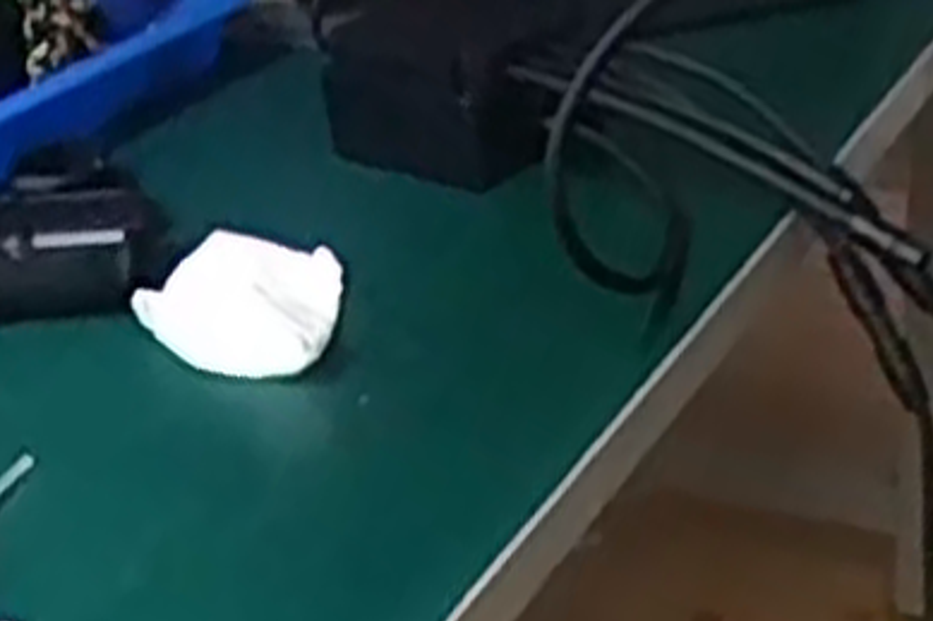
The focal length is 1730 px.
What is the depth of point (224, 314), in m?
0.53
